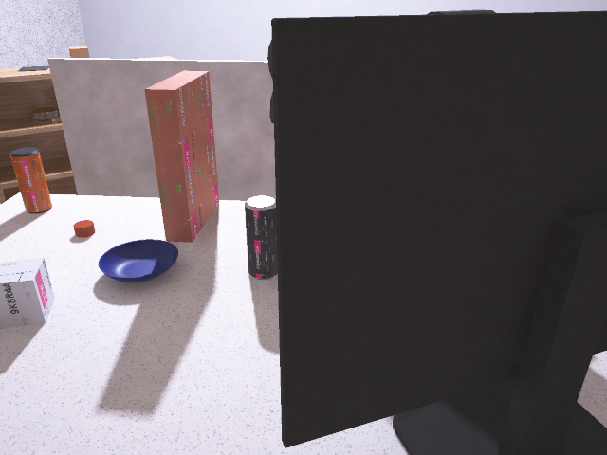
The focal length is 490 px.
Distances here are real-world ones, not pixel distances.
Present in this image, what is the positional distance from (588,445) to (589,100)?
14.83 inches

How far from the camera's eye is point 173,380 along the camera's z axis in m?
0.61

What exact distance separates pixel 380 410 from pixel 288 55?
30.0cm

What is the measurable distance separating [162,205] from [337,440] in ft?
1.81

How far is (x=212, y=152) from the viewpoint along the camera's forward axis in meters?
1.04

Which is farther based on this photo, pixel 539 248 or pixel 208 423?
pixel 208 423

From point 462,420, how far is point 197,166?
645mm

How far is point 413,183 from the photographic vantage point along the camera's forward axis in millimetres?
324

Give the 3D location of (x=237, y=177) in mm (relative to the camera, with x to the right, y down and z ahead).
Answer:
(-185, -140, 1375)

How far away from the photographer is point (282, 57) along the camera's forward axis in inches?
10.22

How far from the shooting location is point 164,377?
2.030ft

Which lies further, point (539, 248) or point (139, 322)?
point (139, 322)

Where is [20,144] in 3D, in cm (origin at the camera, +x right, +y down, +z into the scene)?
(-112.0, -32.8, 193.5)

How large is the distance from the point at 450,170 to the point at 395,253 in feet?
0.22

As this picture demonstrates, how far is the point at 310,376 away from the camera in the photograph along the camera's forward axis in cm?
36.8

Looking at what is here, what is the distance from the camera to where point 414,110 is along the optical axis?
0.30m

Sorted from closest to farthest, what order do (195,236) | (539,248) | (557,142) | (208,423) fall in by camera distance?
(557,142)
(539,248)
(208,423)
(195,236)

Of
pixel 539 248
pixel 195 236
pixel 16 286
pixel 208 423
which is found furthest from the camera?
pixel 195 236

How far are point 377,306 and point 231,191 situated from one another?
1078mm

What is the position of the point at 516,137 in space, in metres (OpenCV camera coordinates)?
(0.147, -0.062, 0.338)

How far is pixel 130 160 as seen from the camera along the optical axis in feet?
4.52

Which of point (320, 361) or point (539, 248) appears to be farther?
point (539, 248)

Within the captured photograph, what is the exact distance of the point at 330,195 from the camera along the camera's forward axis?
0.31 metres
